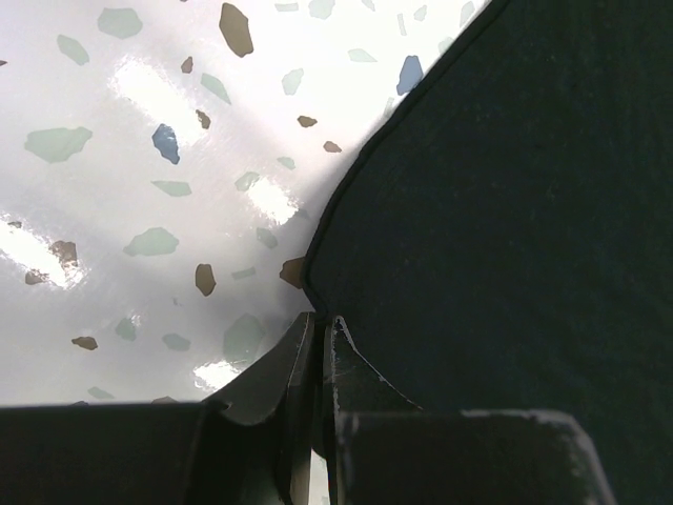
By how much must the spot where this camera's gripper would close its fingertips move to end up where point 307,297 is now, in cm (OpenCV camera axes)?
(-0.9, -0.5, 4.5)

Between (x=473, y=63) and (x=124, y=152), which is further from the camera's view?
(x=473, y=63)

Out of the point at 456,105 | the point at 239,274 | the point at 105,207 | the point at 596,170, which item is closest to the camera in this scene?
the point at 105,207

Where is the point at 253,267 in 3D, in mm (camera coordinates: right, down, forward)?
(-40, 5, 183)

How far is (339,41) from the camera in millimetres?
188

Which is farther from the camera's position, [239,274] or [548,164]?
[548,164]

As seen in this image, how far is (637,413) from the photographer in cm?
29.3

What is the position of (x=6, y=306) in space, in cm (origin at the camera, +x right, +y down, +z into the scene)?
(-12.4, 1.9, 15.0)

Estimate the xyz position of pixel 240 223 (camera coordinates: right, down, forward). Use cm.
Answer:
(-4.5, -1.4, 17.9)

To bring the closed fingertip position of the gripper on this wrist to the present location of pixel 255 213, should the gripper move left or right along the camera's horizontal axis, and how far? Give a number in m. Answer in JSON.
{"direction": "left", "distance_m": 0.031}

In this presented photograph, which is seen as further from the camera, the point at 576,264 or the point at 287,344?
the point at 576,264

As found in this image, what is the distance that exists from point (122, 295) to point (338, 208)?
0.099 m

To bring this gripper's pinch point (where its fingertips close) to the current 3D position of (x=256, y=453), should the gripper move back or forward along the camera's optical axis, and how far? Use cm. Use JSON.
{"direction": "back", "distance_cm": 10.1}

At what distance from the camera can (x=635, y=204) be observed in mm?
275

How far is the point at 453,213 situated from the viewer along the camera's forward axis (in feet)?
0.720

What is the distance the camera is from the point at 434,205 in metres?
0.215

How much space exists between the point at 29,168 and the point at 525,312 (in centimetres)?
25.3

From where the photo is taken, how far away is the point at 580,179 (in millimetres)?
253

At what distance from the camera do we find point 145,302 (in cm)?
16.7

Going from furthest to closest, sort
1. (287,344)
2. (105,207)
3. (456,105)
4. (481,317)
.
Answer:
(481,317)
(456,105)
(105,207)
(287,344)

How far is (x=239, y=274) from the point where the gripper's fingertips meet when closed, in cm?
5.3

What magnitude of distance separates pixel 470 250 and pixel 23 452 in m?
0.218

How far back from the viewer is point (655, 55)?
0.269 m

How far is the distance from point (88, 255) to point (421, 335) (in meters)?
0.160

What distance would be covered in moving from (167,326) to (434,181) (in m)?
0.145

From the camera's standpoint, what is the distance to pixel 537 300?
0.248m

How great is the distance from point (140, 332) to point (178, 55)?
0.114 metres
